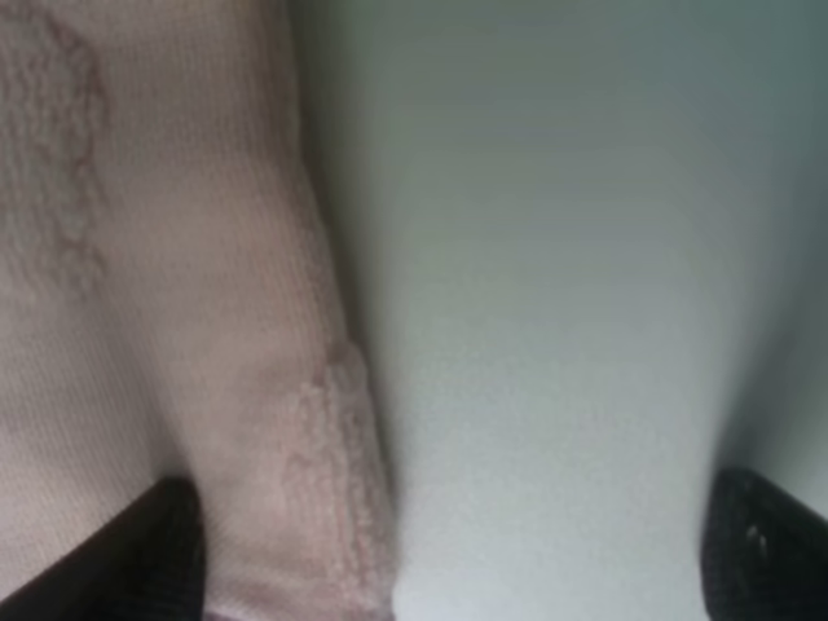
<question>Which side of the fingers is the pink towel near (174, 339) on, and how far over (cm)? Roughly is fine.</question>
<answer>left by 4 cm</answer>
